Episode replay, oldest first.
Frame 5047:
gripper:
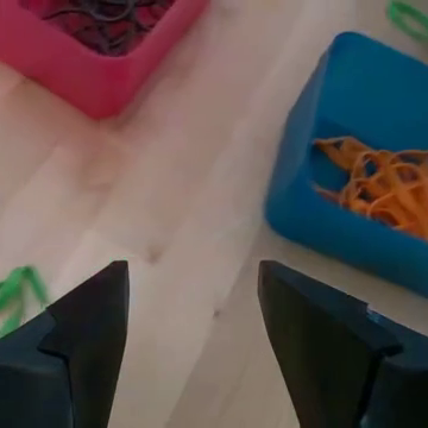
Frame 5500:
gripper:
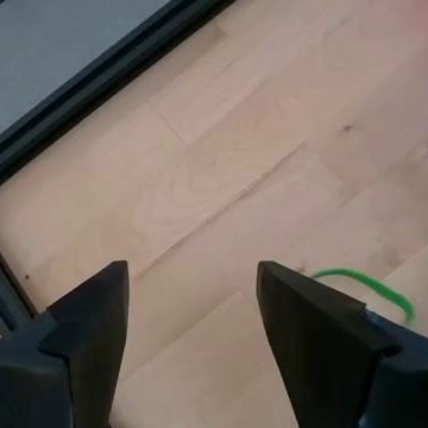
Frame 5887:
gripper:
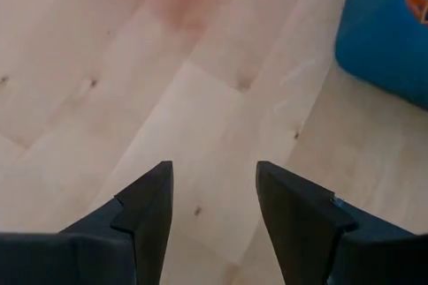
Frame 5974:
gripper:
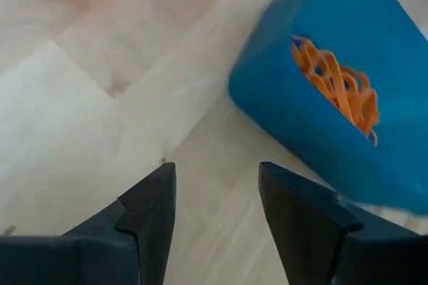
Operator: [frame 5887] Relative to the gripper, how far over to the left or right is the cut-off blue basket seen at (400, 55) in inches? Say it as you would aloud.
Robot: Right five inches.
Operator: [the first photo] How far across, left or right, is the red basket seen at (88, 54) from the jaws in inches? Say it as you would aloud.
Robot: Left two inches.
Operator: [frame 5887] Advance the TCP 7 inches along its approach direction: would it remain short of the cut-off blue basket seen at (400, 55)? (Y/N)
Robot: N.
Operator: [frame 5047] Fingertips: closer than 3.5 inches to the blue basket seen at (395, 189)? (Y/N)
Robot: N.
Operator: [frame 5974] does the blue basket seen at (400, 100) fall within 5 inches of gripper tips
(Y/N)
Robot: N.
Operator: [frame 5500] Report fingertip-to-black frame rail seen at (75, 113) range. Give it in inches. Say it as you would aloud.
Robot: Eight inches.
